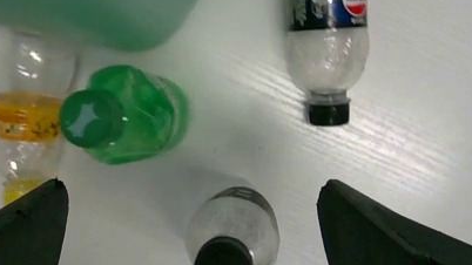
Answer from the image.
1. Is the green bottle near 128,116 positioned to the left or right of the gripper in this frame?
left
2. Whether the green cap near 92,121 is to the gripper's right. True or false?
false
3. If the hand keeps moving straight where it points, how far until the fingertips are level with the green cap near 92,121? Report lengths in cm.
about 6.8 centimeters
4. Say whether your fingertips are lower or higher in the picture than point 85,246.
higher
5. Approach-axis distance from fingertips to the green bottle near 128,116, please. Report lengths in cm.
about 8.6 centimeters
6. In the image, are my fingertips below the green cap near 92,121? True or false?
true
